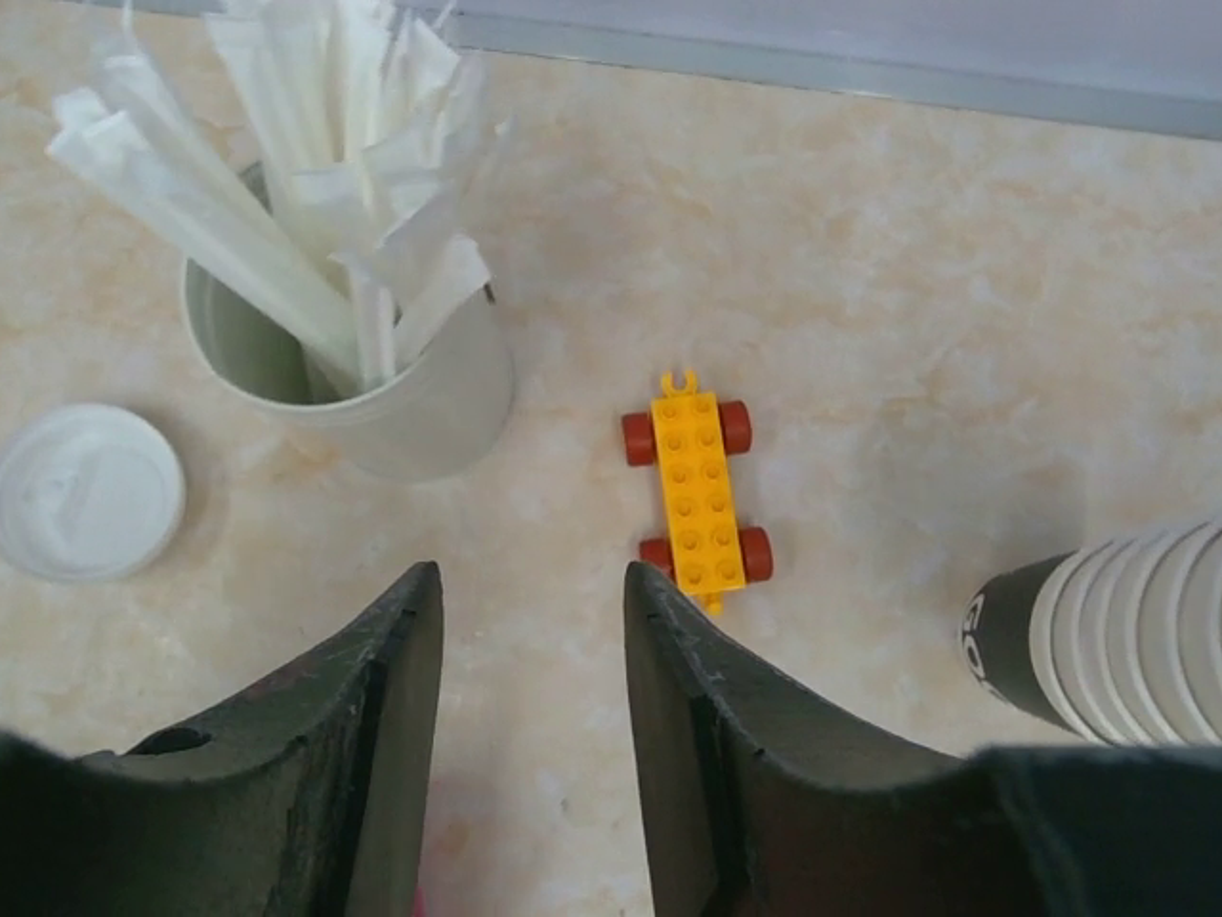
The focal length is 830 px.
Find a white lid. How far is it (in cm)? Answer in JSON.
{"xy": [86, 478], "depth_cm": 41.8}
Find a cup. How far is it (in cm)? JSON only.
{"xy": [417, 428], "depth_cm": 34.2}
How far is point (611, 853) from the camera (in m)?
0.396
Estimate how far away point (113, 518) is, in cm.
41.4
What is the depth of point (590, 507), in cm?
42.6
